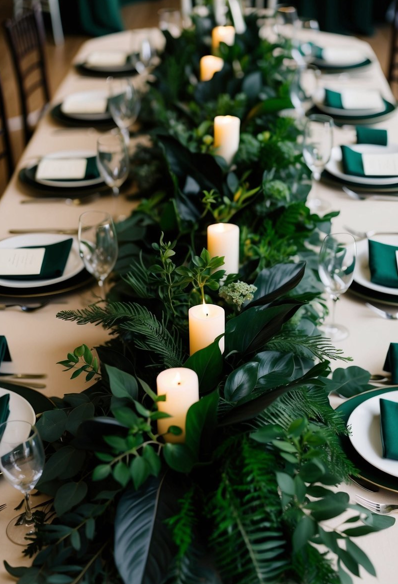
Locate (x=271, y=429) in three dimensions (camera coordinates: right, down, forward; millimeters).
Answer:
(90, 172, 824)

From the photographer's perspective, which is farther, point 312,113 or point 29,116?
point 29,116

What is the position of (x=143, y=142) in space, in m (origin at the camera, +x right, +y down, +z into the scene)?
(-0.19, -0.51, 2.26)

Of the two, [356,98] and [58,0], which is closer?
[356,98]

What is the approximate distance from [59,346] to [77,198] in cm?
72

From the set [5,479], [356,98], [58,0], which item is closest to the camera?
[5,479]

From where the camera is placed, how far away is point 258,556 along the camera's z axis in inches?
29.2

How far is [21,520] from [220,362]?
1.20ft

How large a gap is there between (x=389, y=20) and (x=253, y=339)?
6248mm

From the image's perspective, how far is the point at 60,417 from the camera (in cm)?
99

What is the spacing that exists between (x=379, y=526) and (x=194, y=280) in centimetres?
46

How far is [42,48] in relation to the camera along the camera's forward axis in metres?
3.24

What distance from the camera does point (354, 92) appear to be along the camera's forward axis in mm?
2501

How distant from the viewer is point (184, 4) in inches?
121

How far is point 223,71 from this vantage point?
215 centimetres

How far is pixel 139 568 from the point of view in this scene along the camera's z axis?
773mm

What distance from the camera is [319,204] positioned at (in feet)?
6.03

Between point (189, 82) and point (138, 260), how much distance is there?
3.81 ft

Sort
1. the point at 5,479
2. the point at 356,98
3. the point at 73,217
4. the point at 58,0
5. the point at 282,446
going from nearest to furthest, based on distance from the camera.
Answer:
the point at 282,446
the point at 5,479
the point at 73,217
the point at 356,98
the point at 58,0

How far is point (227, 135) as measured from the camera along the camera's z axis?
5.41ft

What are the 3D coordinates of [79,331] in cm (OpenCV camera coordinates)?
(-25, 8, 139)

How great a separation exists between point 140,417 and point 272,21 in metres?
3.00

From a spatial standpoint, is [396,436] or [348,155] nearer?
[396,436]
